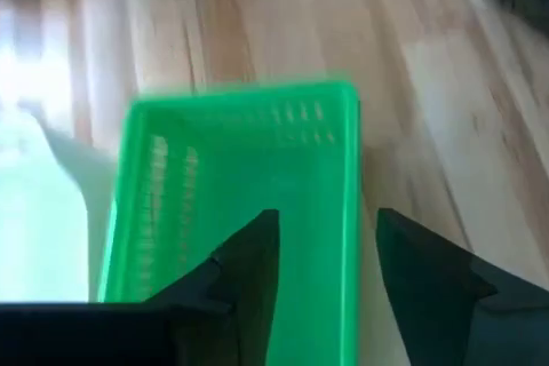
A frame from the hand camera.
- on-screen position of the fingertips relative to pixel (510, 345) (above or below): Above.
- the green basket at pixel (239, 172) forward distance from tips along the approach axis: 11.6 cm.
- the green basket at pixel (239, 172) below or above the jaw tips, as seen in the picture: Above.
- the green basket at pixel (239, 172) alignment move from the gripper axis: Left by 4.7 cm and down by 2.7 cm.
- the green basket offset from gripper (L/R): Left by 4.7 cm.
